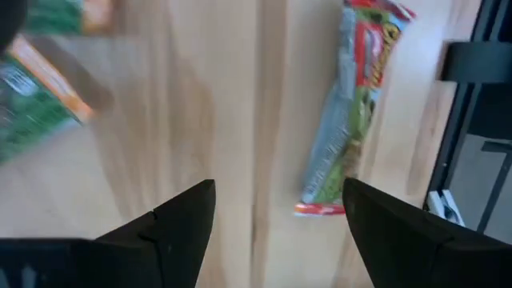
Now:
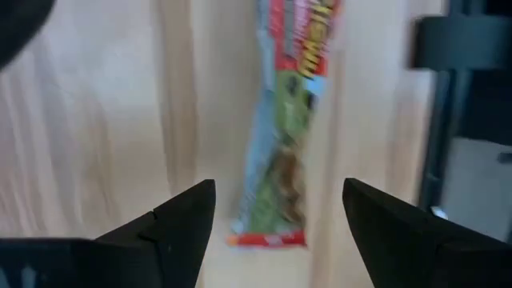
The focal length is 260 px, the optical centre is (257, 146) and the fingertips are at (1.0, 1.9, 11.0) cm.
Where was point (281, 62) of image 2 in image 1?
[360, 81]
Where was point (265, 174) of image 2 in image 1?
[335, 159]
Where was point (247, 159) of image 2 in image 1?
[314, 145]
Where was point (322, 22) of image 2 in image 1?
[388, 49]
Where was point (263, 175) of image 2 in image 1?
[334, 160]
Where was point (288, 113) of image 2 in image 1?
[360, 117]
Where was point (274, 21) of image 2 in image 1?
[358, 51]
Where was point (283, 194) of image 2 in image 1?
[346, 174]
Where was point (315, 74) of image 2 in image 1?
[376, 87]
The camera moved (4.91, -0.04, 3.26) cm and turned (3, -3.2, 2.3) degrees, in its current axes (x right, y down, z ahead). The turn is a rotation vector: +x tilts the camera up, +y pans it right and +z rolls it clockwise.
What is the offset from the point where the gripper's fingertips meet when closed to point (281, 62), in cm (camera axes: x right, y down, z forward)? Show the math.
Same point in image 1: (360, 81)
Lens distortion: small
Corrected for the turn = (360, 81) rotated by (-3, 3.2, -2.3) degrees = (373, 90)
Parallax in x = 373 − 281 = 92 px
Pixels from centre = 373 − 257 = 116 px
Depth = (focal length × move right − pixels from centre × move ahead) ÷ parallax = (260 × 4.91 − 116 × 3.26) ÷ 92 = (1276.6 − 378.16) ÷ 92 = 898.44 ÷ 92 = 9.8 cm
Right of the camera = (x − centre x) × depth ÷ focal length = (281 − 257) × 9.8 ÷ 260 = 0.9 cm
Down from the camera = (y − centre y) × depth ÷ focal length = (62 − 146) × 9.8 ÷ 260 = -3.2 cm
From the fingertips = (right, down, depth) − fingertips = (0.9, -3.2, 9.8) − (1.0, 1.9, 11.0) = (-0.1, -5.1, -1.2) cm
Between the fingers? no
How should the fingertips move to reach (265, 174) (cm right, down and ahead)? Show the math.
Same point in image 1: (335, 159)
Lens distortion: small
Corrected for the turn = (335, 159) rotated by (-3, 3.2, -2.3) degrees = (352, 170)
Parallax in x = 352 − 265 = 87 px
Pixels from centre = 352 − 257 = 95 px
Depth = (focal length × move right − pixels from centre × move ahead) ÷ parallax = (260 × 4.91 − 95 × 3.26) ÷ 87 = (1276.6 − 309.7) ÷ 87 = 966.9 ÷ 87 = 11.1 cm
Right of the camera = (x − centre x) × depth ÷ focal length = (265 − 257) × 11.1 ÷ 260 = 0.3 cm
Down from the camera = (y − centre y) × depth ÷ focal length = (174 − 146) × 11.1 ÷ 260 = 1.2 cm
From the fingertips = (right, down, depth) − fingertips = (0.3, 1.2, 11.1) − (1.0, 1.9, 11.0) = (-0.7, -0.7, 0.1) cm
Between the fingers? yes
